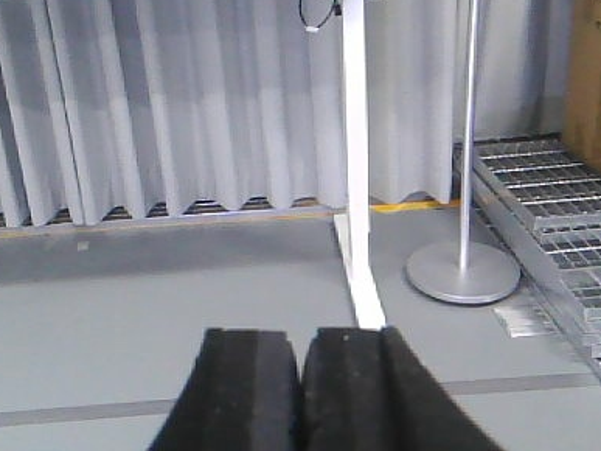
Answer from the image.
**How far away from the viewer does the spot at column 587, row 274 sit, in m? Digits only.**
1.653

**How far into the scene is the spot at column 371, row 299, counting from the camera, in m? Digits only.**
1.815

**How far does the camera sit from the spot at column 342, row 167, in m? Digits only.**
2.216

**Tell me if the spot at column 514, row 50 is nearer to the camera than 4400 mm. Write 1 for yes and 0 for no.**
1

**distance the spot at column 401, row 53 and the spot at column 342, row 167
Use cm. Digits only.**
36.3

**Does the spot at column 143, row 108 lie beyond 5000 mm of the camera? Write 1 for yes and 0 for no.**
0

